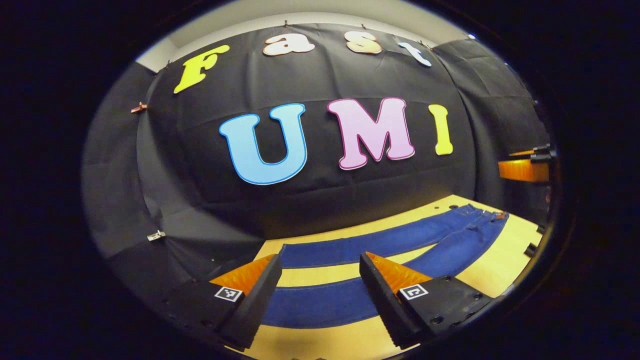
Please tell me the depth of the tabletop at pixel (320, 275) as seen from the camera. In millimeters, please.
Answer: The depth is 450 mm.
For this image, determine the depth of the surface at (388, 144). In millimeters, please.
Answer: I'd say 658 mm.
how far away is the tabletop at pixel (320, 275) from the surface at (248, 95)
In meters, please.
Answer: They're about 0.839 m apart.
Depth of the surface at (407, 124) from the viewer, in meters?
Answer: The depth is 0.648 m.
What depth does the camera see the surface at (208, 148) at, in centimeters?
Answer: Around 57.2 cm.
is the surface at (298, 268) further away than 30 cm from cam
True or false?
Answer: True.
